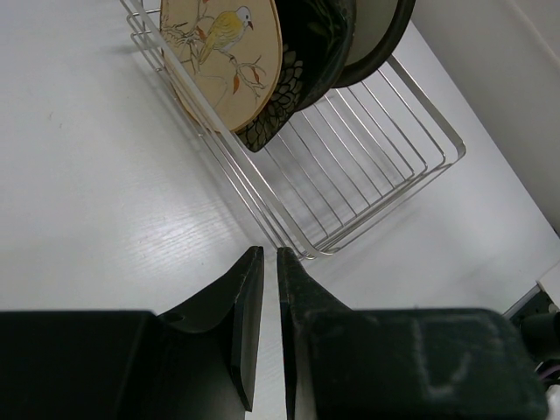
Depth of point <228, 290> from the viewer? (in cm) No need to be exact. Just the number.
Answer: 9
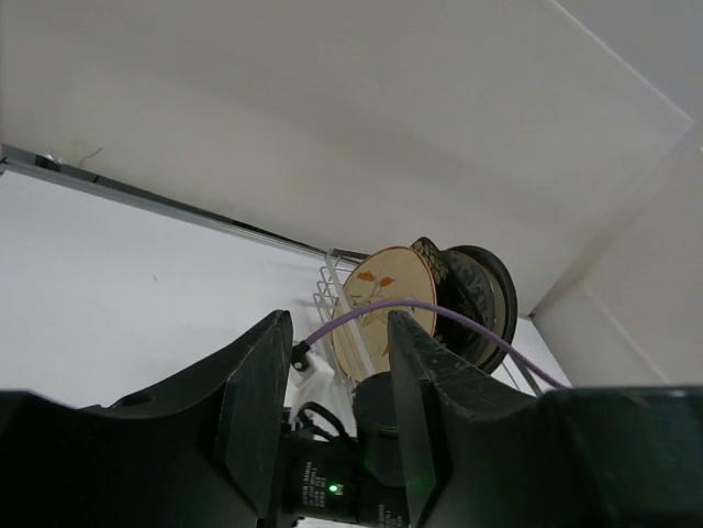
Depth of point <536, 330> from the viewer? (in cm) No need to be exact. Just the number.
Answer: 105
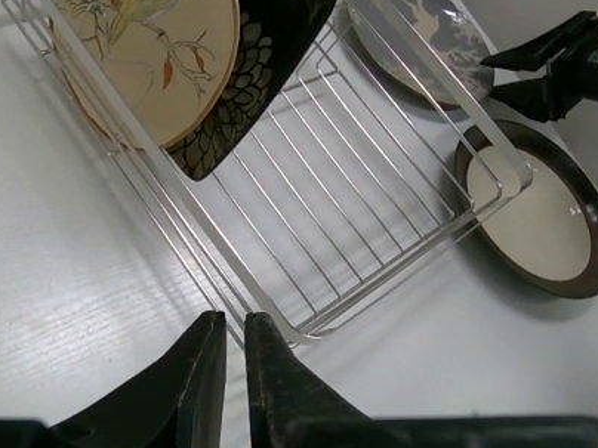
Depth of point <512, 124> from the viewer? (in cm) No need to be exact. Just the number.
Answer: 70
